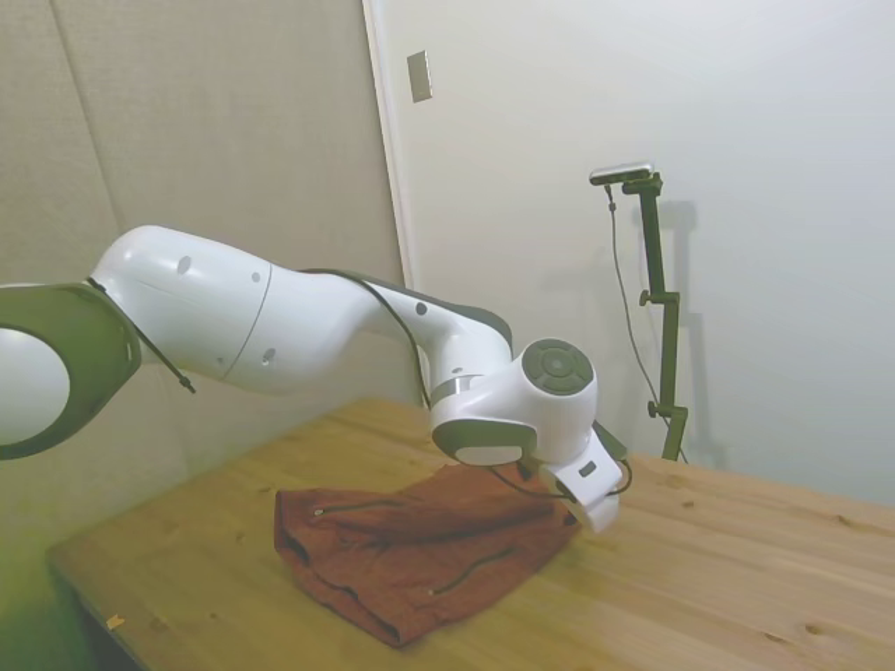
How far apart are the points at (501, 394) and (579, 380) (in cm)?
7.6
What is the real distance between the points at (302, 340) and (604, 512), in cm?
40.3
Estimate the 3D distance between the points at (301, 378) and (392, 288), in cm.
15.8
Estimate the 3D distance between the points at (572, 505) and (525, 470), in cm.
12.5
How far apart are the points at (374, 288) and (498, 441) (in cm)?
19.4
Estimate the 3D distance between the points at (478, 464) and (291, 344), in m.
0.251
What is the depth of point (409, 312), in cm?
57.4
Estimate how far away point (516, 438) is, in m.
0.544
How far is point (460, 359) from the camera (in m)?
0.586
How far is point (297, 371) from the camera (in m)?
0.442
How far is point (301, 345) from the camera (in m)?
0.436
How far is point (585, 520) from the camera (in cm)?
66.2
